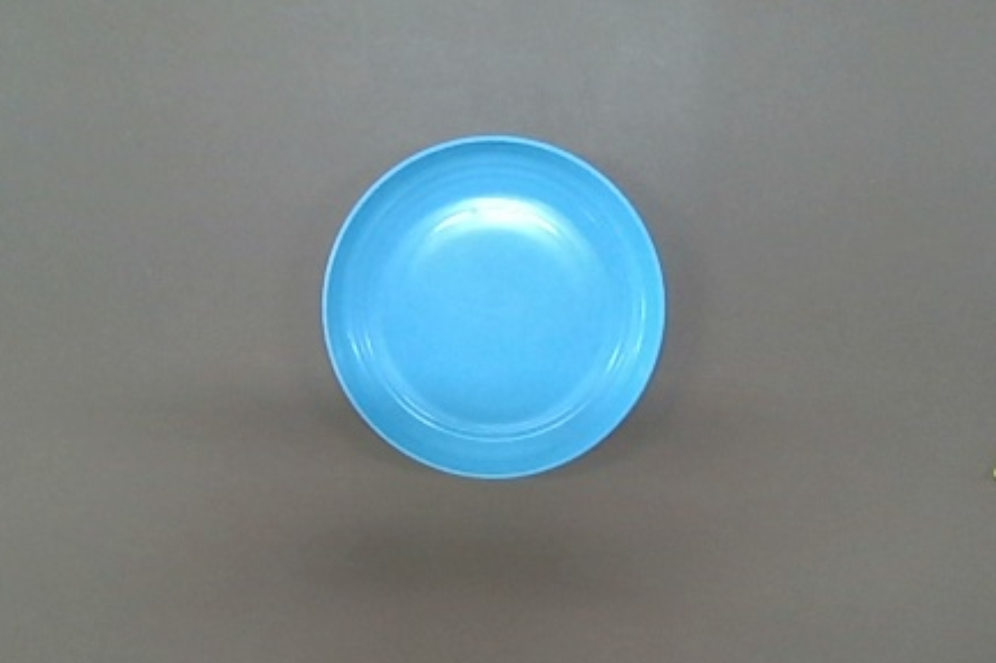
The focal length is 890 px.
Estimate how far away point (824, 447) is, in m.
0.552
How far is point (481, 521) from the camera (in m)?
0.571
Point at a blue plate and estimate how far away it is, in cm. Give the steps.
Pixel: (495, 305)
Opposite edges: (493, 136), (493, 477)
Size in pixels = 477 - 136 = 341 px
Real size: about 19.7 cm
Distance = focal length * real size / size in pixels = 890 * 19.7 / 341 = 51.4 cm
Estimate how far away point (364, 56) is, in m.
0.505
